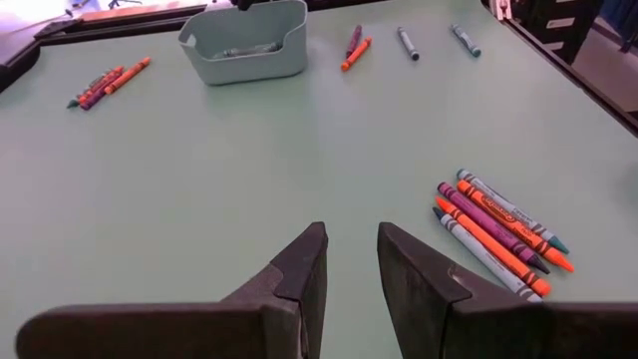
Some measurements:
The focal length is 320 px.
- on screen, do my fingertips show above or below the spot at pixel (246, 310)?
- Above
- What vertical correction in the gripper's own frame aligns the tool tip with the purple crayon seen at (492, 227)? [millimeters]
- Down 54 millimeters
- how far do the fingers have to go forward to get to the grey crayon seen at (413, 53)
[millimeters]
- 353 millimeters
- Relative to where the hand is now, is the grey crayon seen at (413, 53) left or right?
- Right
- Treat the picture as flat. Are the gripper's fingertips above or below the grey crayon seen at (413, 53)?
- Below
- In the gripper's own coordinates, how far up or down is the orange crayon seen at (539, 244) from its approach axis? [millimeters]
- Down 58 millimeters
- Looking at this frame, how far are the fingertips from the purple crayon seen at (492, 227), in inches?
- 6.6 inches
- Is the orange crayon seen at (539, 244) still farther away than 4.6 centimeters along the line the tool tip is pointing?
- Yes
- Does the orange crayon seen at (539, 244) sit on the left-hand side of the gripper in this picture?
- No
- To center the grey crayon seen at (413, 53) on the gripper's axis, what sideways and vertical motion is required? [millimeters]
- Right 107 millimeters / up 71 millimeters
